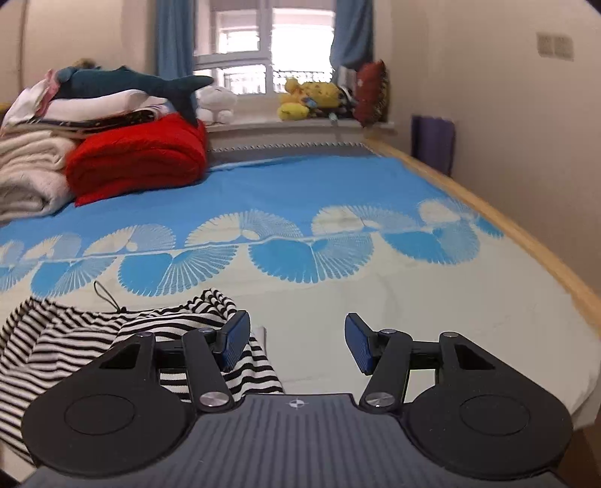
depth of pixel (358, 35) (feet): 5.0
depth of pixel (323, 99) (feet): 4.6
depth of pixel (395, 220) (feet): 2.3
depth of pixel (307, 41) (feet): 6.0
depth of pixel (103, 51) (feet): 3.1
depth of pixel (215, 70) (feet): 6.1
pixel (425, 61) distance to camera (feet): 3.9
